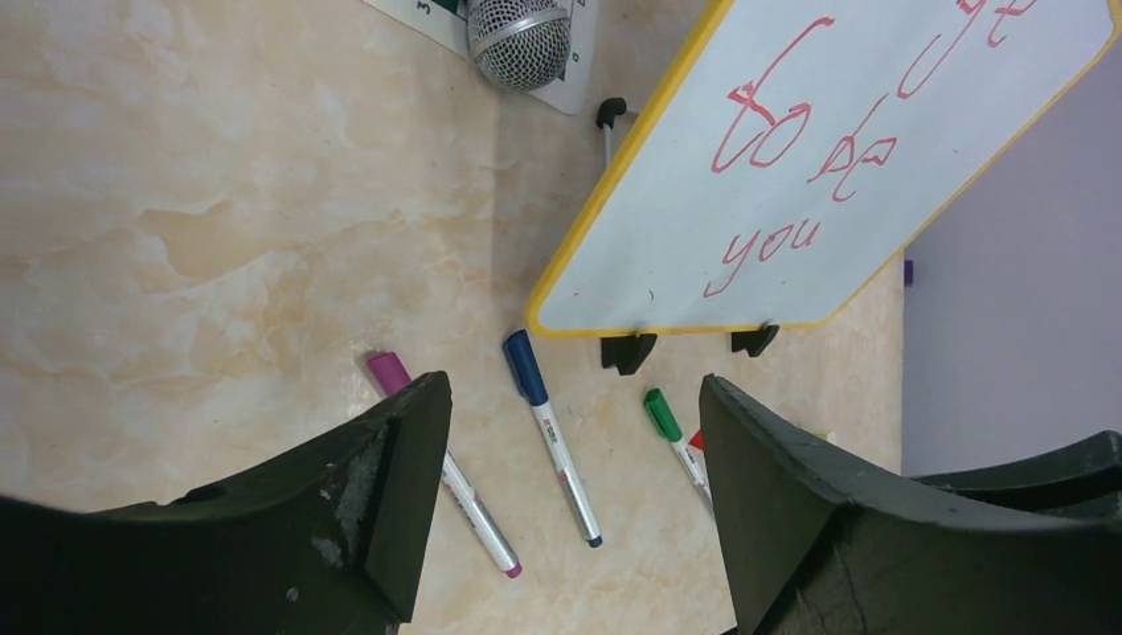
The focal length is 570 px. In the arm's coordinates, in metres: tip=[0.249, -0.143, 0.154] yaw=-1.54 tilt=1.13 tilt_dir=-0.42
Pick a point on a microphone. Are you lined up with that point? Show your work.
Microphone: at (516, 27)
Spot straight below the gripper: (353, 379)
Offset right in the picture ≈ 0.048 m
Offset up in the picture ≈ 0.161 m
Picture right, in the arm's axes = (cos(yaw), sin(yaw)) = (cos(-1.54), sin(-1.54)) = (0.031, -1.000)
Picture up, in the arm's axes = (-sin(yaw), cos(yaw)) = (1.000, 0.031)
Move = offset right × picture right + offset up × picture up = 0.048 × (0.031, -1.000) + 0.161 × (1.000, 0.031) = (0.162, -0.043) m
New position = tip + move = (0.249, -0.143) + (0.162, -0.043) = (0.411, -0.186) m
Distance to move = √(0.162² + (-0.043)²) = 0.168 m
Lined up (within 0.02 m)? 0.168 ≥ 0.02, so no
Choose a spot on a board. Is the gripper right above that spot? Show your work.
Board: at (835, 109)
Spot straight below the gripper: (353, 379)
Offset right in the picture ≈ 0.172 m
Offset up in the picture ≈ 0.131 m
Picture right, in the arm's axes = (cos(yaw), sin(yaw)) = (cos(-1.54), sin(-1.54)) = (0.031, -1.000)
Picture up, in the arm's axes = (-sin(yaw), cos(yaw)) = (1.000, 0.031)
Move = offset right × picture right + offset up × picture up = 0.172 × (0.031, -1.000) + 0.131 × (1.000, 0.031) = (0.136, -0.168) m
New position = tip + move = (0.249, -0.143) + (0.136, -0.168) = (0.385, -0.311) m
Distance to move = √(0.136² + (-0.168)²) = 0.216 m
Lined up (within 0.02 m)? 0.216 ≥ 0.02, so no
